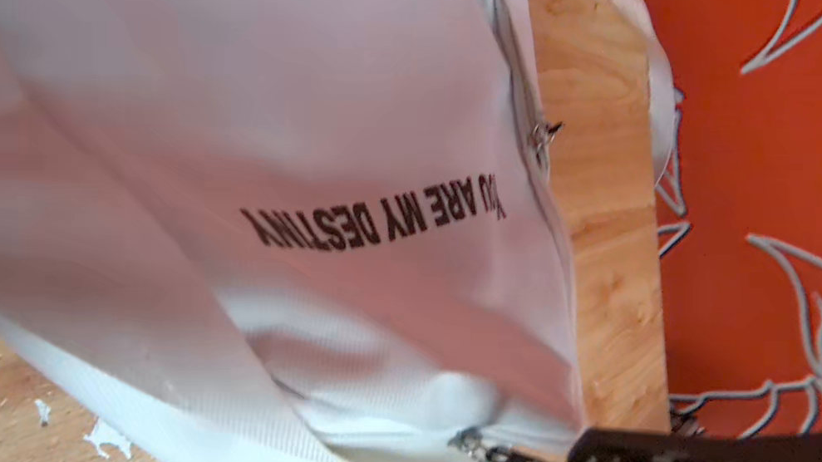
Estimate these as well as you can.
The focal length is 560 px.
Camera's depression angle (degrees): 45
